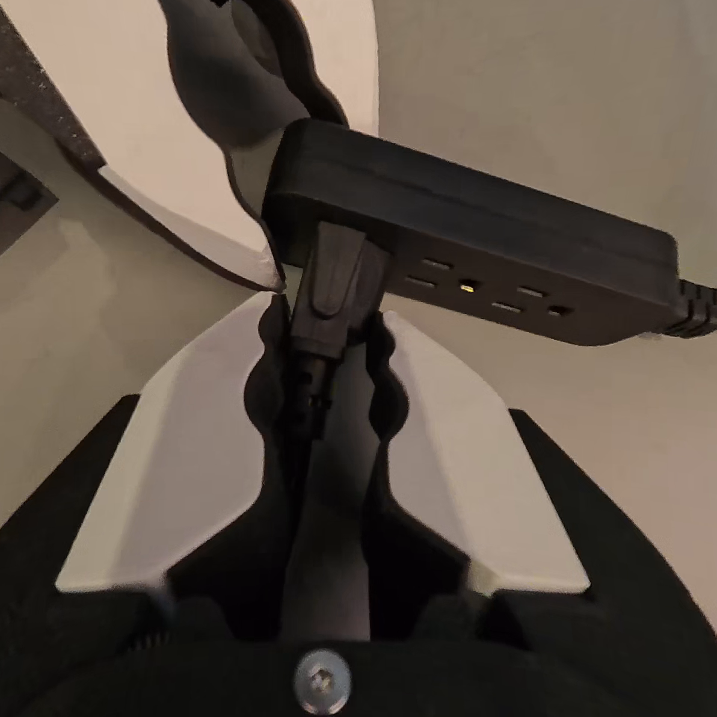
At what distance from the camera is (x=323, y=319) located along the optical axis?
0.122 metres

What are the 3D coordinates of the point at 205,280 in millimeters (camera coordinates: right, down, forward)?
(-49, -25, 148)

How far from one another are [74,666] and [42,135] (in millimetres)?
159

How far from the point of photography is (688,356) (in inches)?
7.02

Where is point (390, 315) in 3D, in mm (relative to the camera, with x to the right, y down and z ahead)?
(7, -12, 126)

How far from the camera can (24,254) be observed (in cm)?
13.8

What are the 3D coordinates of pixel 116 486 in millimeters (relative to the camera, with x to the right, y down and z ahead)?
(-39, 20, 76)

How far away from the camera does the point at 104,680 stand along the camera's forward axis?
0.163 feet

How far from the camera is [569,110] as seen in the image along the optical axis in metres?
0.196

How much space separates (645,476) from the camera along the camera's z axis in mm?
163

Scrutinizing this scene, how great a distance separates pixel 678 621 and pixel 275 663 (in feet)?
0.161

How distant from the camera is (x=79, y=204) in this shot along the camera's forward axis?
145mm

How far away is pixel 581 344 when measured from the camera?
16.8 cm

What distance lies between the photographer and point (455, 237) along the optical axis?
0.405 ft
